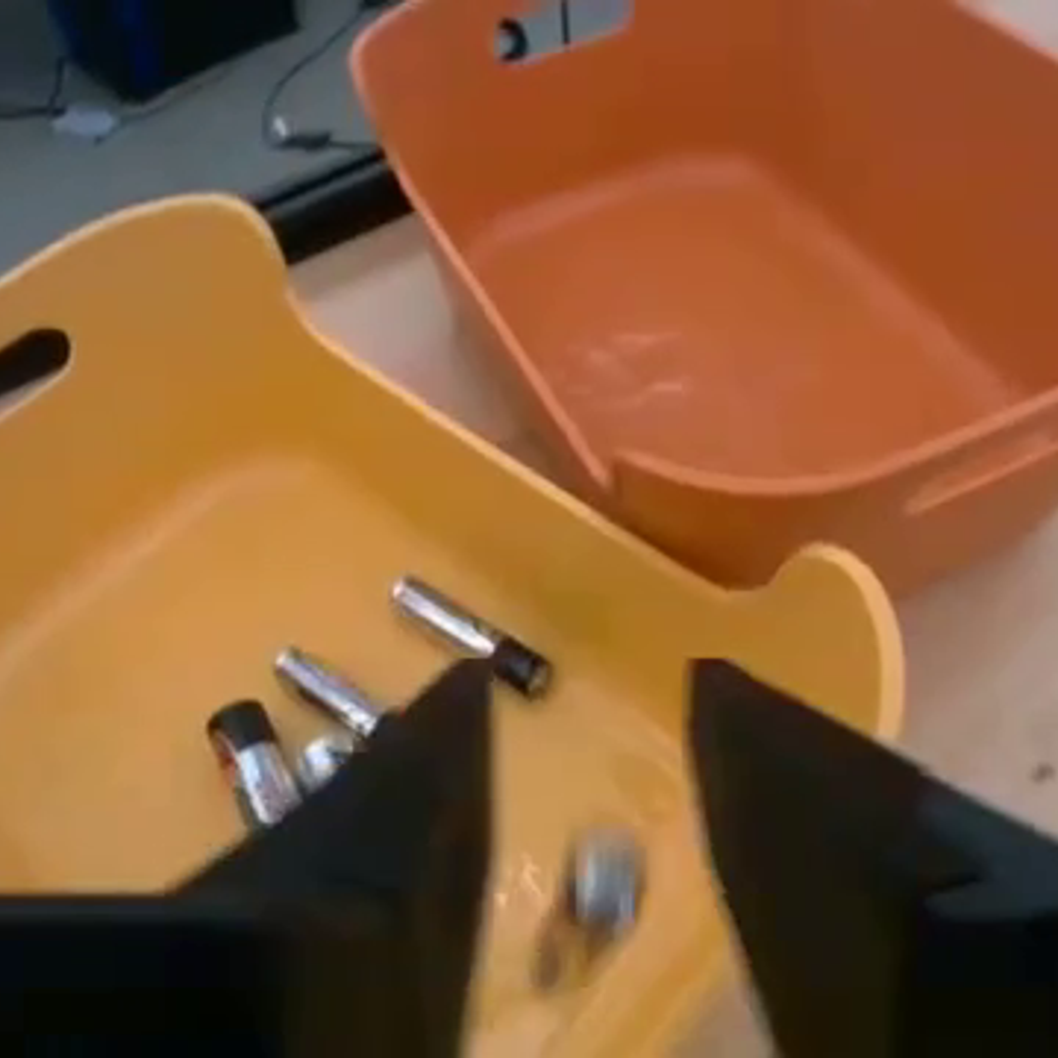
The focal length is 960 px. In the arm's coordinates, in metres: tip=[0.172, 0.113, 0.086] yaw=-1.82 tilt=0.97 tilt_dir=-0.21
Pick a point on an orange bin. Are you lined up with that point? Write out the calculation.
Orange bin: pixel (818, 268)
Spot straight below the gripper: (589, 926)
Error right in the picture ≈ 0.083 m
Error up in the picture ≈ 0.196 m
Picture right, in the arm's axes = (cos(yaw), sin(yaw)) = (cos(-1.82), sin(-1.82)) = (-0.247, -0.969)
Picture up, in the arm's axes = (-sin(yaw), cos(yaw)) = (0.969, -0.247)
Move = error right × picture right + error up × picture up = 0.083 × (-0.247, -0.969) + 0.196 × (0.969, -0.247) = (0.169, -0.129) m
Target = tip + move = (0.172, 0.113) + (0.169, -0.129) = (0.341, -0.016) m
Distance to move = √(0.169² + (-0.129)²) = 0.213 m
Lined up (within 0.02 m)? 0.213 ≥ 0.02, so no
